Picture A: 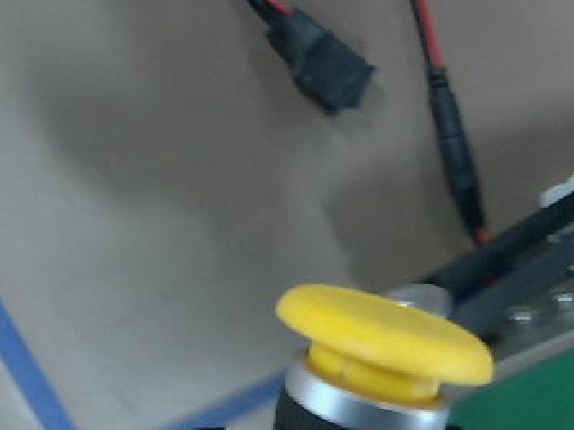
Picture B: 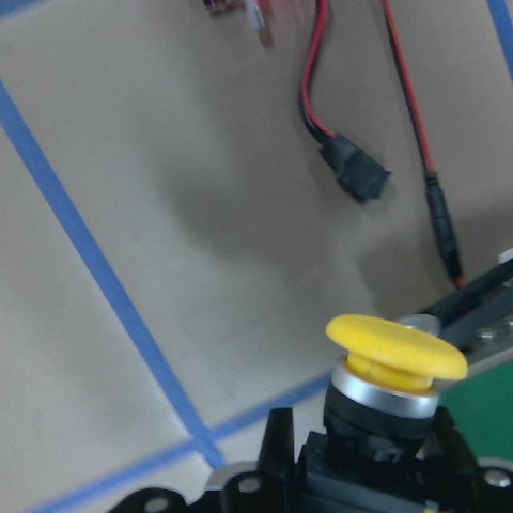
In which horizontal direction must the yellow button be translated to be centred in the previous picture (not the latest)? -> Left
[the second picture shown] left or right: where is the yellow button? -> Right
